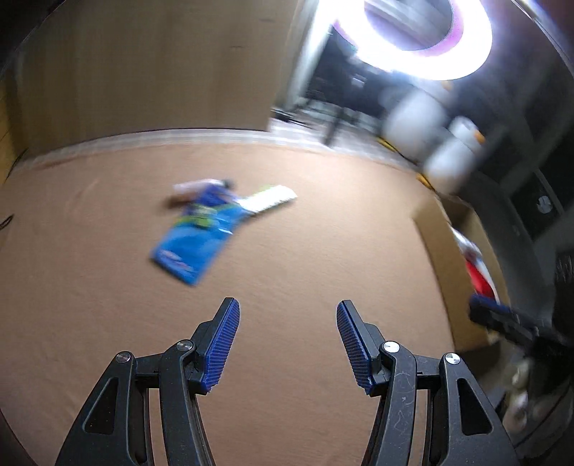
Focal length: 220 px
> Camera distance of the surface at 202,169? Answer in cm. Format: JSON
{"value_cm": 27.9}
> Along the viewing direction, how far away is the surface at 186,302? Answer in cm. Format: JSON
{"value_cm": 18.9}
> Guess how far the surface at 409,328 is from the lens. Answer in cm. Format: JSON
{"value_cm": 23.6}
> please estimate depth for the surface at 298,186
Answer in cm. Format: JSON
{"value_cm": 31.0}
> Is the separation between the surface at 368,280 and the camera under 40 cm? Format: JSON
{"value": true}
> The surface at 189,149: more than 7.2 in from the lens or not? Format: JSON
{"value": true}
